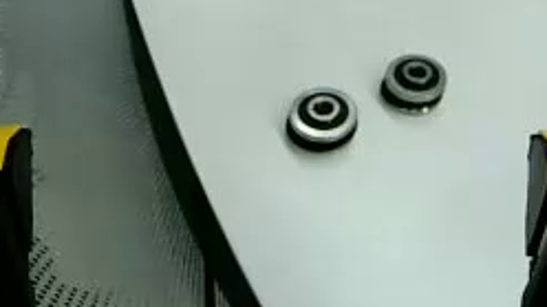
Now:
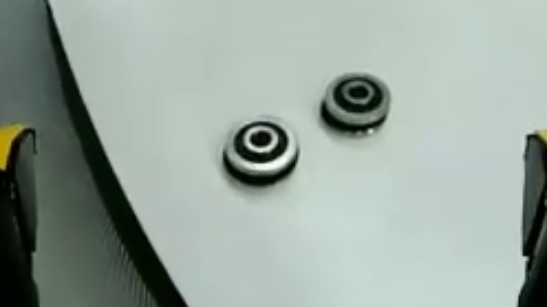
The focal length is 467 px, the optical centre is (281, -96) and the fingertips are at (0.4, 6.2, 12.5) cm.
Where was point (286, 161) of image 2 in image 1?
[345, 130]
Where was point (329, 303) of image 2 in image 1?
[382, 268]
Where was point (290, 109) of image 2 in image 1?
[350, 83]
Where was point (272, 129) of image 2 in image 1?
[334, 99]
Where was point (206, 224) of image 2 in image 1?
[266, 186]
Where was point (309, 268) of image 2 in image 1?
[364, 233]
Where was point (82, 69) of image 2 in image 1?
[155, 40]
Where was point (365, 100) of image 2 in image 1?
[423, 79]
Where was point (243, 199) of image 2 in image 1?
[303, 164]
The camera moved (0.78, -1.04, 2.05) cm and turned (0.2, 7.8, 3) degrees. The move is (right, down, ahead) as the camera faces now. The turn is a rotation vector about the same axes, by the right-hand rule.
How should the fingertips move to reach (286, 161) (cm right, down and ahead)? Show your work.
Match in image 1: (345, 130)
Lens distortion: too large to triangulate
Depth ≈ 23.0 cm
Right of the camera ≈ 0.3 cm
Down from the camera ≈ 14.2 cm
Offset = (right, down, depth) - fingertips = (0.3, 14.2, 23.0) - (0.4, 6.2, 12.5) = (-0.1, 8.0, 10.5) cm
Between the fingers? no
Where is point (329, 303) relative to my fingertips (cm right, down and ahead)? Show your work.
Match in image 1: (382, 268)
Lens distortion: too large to triangulate
Depth ≈ 16.4 cm
Right of the camera ≈ 2.3 cm
Down from the camera ≈ 19.3 cm
Offset = (right, down, depth) - fingertips = (2.3, 19.3, 16.4) - (0.4, 6.2, 12.5) = (1.9, 13.1, 3.9) cm
Between the fingers? no
